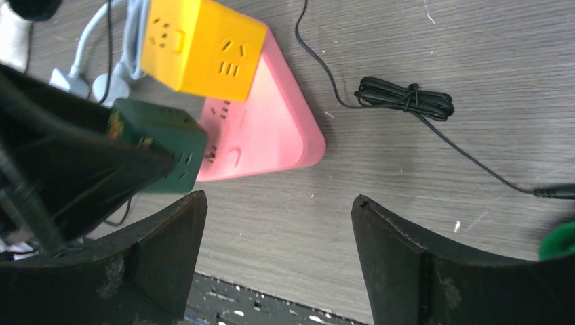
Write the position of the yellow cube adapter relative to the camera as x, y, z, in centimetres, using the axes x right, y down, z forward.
(-4.8, -7.7, 17.7)
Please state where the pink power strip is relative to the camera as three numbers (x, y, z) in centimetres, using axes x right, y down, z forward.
(-1.3, -2.0, 21.5)
